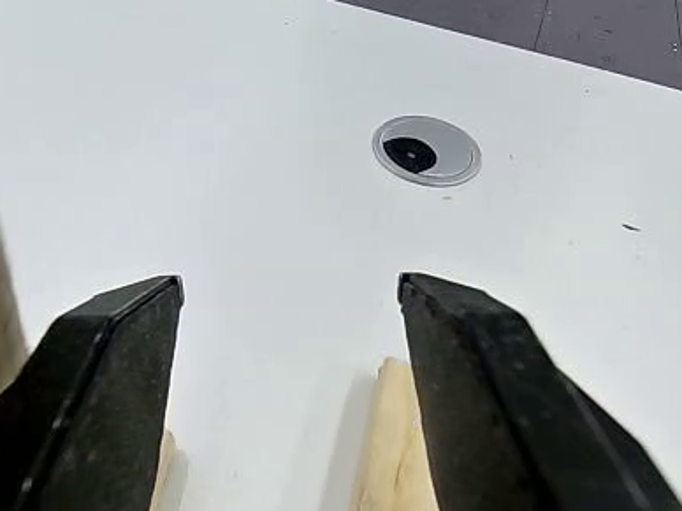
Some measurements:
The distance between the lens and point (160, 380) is 9 centimeters.
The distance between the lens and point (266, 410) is 19 centimeters.
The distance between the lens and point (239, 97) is 31 centimeters.
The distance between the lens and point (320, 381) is 20 centimeters.
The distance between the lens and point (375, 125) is 30 centimeters.
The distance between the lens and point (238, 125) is 29 centimeters.
